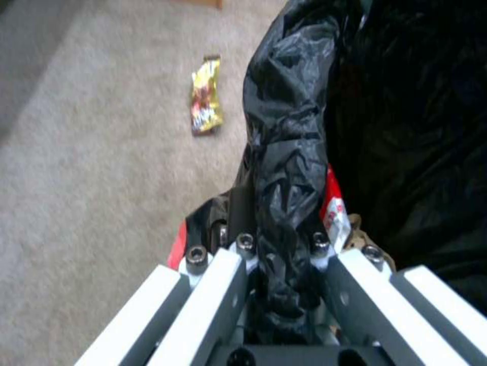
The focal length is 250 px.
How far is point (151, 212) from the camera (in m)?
0.46
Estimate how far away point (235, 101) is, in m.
0.65
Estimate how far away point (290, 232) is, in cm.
9.4
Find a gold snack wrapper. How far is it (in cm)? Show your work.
Pixel: (205, 104)
Opposite edges: (204, 57), (207, 133)
Size in the image = sqrt((207 - 204)^2 + (133 - 57)^2) = 76 px
Actual size ≈ 18.3 cm
Depth = focal length * actual size / size in the image = 250 * 18.3 / 76 = 60.2 cm
